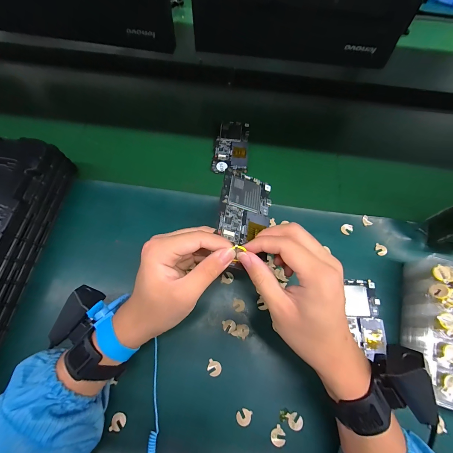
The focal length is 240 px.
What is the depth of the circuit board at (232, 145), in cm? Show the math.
Edges: (222, 122), (222, 173)
Real size ≈ 9.7 cm
Apparent size = 173 - 122 = 51 px
Distance = focal length × real size / apparent size = 240 × 9.7 / 51 = 45.6 cm
